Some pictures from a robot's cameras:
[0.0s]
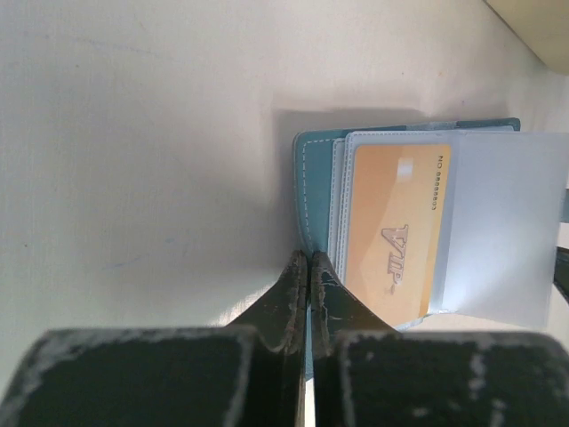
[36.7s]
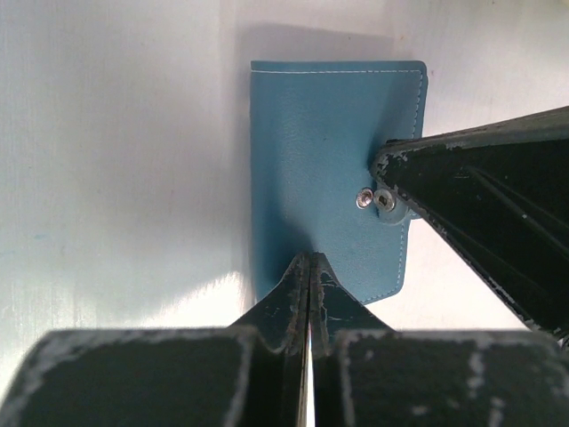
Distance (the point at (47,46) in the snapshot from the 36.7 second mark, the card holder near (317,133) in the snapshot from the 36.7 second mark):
7.8 centimetres
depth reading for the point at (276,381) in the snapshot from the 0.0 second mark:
4.9 centimetres
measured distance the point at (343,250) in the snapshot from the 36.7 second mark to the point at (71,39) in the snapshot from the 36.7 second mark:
11.3 centimetres
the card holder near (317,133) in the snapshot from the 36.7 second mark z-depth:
13.2 centimetres
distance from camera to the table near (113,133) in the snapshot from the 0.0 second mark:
11.1 centimetres
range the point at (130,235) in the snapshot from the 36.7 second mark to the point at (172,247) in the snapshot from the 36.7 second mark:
1.4 centimetres
